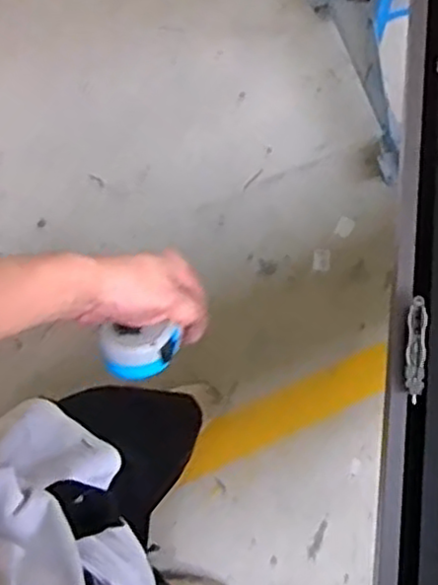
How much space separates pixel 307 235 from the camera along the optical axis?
63.07 inches

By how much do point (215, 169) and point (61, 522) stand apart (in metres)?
1.297

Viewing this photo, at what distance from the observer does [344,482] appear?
55.95 inches

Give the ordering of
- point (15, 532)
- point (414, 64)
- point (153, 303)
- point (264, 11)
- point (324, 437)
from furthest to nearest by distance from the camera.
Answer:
point (264, 11) → point (324, 437) → point (414, 64) → point (153, 303) → point (15, 532)

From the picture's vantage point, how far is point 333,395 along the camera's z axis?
4.722ft

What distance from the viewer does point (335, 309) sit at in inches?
61.35

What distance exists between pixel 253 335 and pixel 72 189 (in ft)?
1.832

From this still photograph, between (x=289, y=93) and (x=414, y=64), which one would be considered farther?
(x=289, y=93)

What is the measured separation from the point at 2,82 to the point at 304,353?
1044mm

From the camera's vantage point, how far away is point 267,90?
1.744 meters

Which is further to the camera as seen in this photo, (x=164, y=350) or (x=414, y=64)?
(x=414, y=64)

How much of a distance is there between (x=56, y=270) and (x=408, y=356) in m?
0.311

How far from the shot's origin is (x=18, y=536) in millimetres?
459

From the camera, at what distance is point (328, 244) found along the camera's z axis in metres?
1.589

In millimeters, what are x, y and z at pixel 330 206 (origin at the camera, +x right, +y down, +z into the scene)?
(267, -203, 1603)

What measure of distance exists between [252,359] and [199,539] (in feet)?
1.308

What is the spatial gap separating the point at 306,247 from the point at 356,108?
1.236 ft

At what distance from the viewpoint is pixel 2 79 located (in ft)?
6.006

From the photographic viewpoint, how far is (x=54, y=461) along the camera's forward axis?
609 millimetres

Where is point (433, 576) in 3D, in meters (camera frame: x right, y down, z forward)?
(0.186, 0.247, 0.578)

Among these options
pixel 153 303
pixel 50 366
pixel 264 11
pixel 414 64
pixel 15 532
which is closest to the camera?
pixel 15 532

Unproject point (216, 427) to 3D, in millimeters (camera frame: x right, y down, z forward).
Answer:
(-2, 288, 1469)

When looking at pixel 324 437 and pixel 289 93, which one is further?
pixel 289 93
